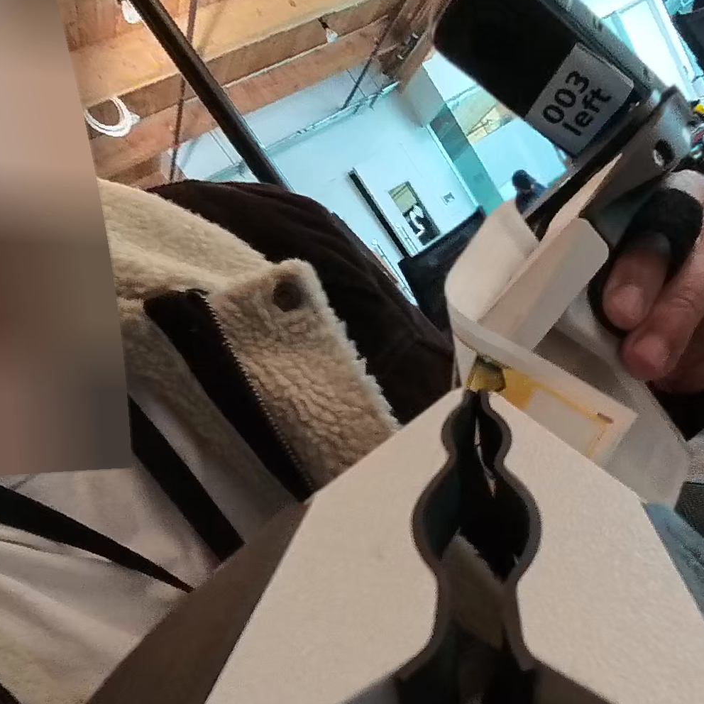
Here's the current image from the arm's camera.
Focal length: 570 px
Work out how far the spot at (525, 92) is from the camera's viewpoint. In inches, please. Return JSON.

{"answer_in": 9.8}

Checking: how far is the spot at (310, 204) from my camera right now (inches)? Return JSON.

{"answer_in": 16.2}

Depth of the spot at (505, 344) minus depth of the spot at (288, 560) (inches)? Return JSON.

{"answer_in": 2.8}

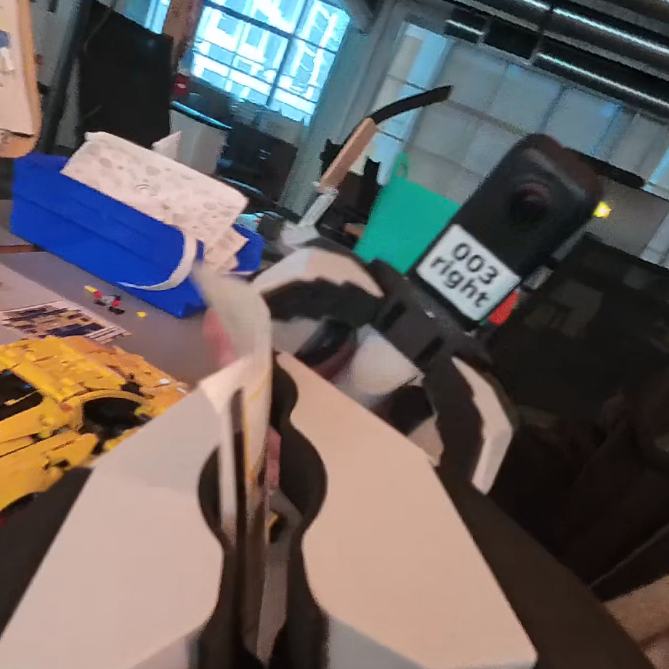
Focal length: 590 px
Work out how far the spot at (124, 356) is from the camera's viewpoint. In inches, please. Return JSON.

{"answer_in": 18.6}

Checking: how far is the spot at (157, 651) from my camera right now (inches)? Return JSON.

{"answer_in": 2.4}

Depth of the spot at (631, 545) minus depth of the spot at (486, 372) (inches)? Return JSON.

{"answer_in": 3.9}

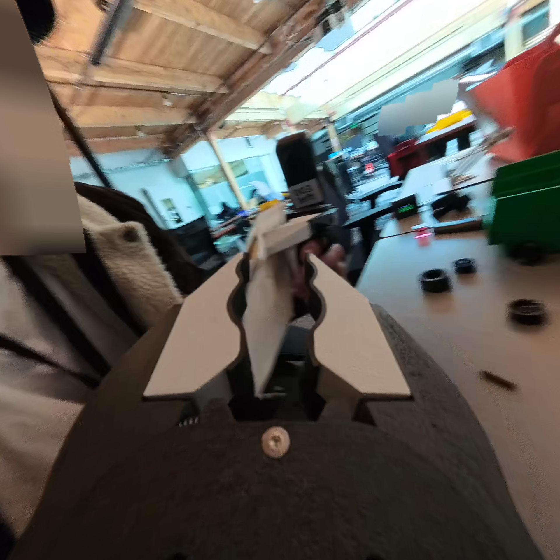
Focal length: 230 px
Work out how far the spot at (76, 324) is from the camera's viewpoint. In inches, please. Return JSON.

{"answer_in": 9.5}

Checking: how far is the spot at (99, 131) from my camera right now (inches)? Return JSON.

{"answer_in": 179.2}

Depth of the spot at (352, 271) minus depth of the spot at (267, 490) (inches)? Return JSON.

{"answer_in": 39.3}

